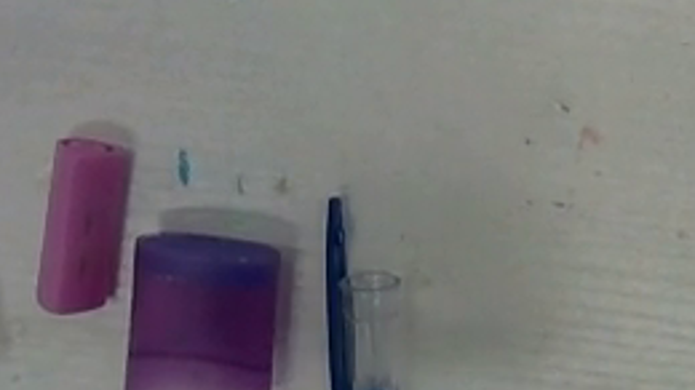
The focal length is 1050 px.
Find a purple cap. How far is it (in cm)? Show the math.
Position in the image: (204, 324)
Edge pixels: (132, 321), (276, 332)
Size in the image = √((276 - 132)² + (332 - 321)²) = 144 px
Physical size ≈ 2.5 cm
Distance = focal length · physical size / size in the image = 1050 · 2.5 / 144 = 18.2 cm
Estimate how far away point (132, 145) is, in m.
0.19
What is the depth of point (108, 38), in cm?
18.5
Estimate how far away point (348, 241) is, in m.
0.19
